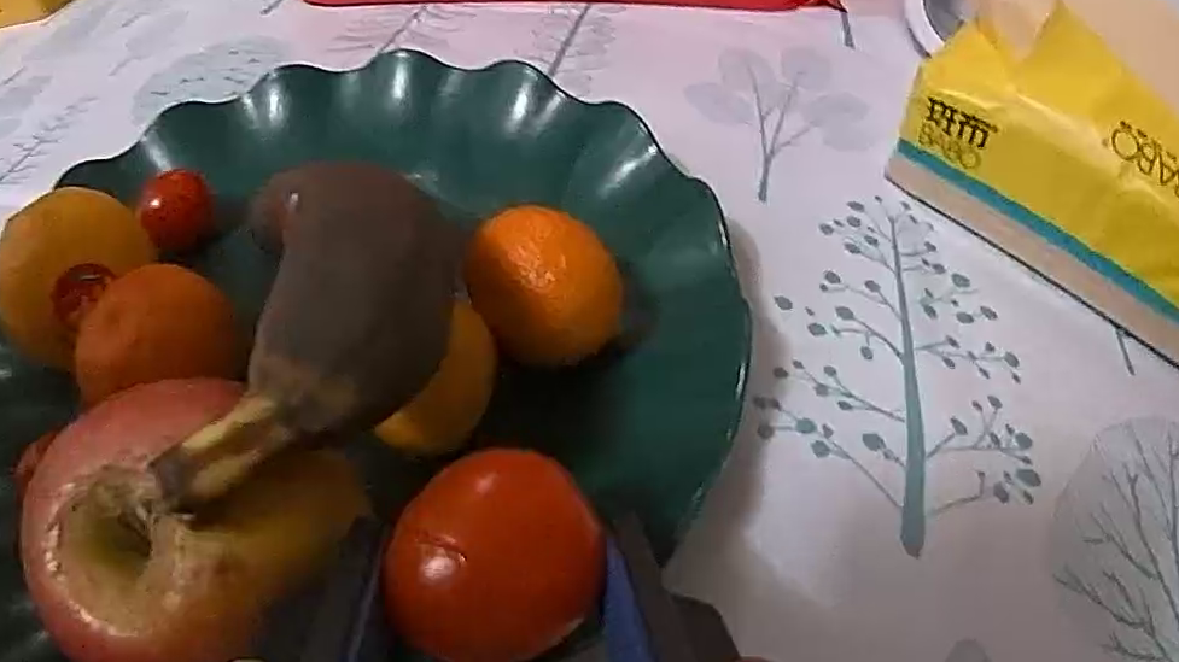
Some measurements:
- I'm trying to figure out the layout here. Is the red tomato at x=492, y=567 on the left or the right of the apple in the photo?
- Right
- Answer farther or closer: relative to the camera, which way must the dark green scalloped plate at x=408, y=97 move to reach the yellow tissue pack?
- Closer
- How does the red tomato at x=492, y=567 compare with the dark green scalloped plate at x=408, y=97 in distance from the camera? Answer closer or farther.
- Closer
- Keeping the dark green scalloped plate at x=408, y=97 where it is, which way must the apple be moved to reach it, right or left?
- Right
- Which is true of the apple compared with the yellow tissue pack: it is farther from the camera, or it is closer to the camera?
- Closer
